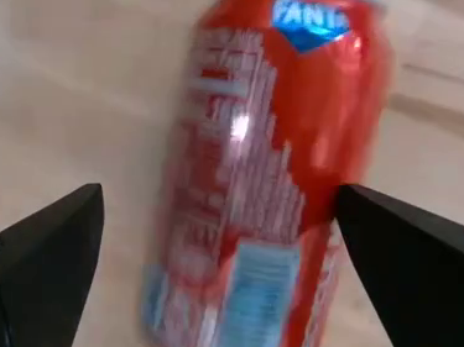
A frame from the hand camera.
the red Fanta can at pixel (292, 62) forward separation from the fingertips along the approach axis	0.9 centimeters.
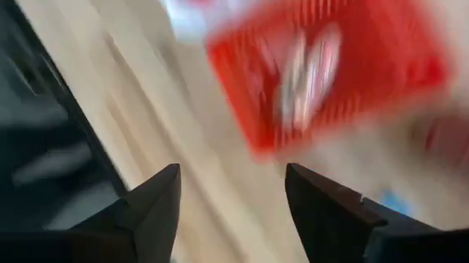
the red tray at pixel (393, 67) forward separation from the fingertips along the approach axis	13.5 centimeters.
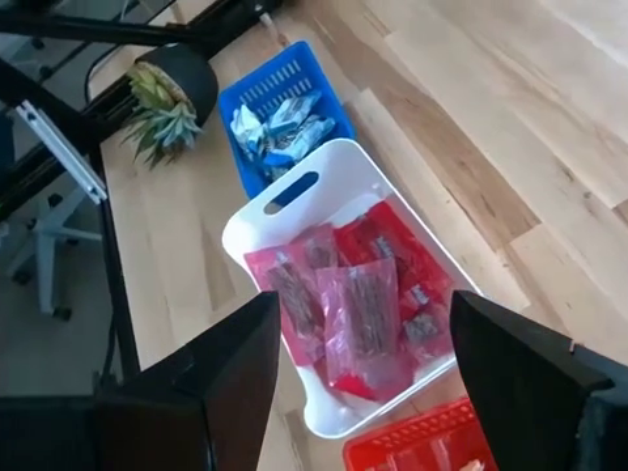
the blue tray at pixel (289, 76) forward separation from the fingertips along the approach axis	40.1 centimeters.
